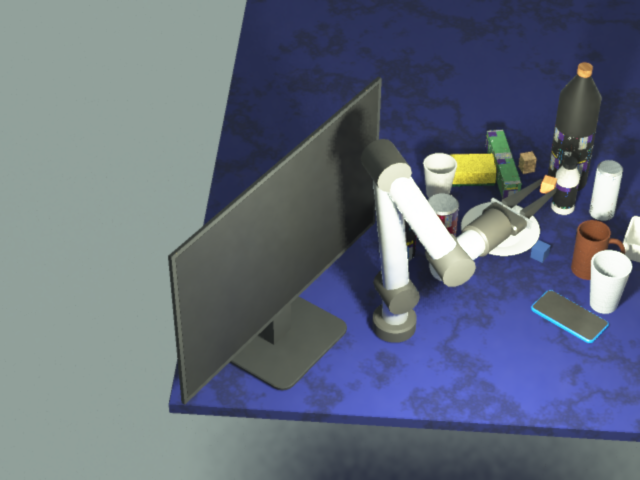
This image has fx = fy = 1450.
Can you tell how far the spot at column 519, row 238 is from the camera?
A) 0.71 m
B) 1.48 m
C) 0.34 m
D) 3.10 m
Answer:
D
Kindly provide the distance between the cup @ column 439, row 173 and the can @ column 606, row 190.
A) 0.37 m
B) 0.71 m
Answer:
A
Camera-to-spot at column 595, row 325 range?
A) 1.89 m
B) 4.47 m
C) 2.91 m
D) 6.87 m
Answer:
C
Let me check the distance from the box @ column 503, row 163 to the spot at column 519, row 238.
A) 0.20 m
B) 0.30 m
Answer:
A
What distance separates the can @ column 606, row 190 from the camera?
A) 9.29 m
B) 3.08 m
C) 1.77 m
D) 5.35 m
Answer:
B
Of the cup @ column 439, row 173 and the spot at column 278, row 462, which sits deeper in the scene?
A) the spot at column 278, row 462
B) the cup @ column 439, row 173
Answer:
A
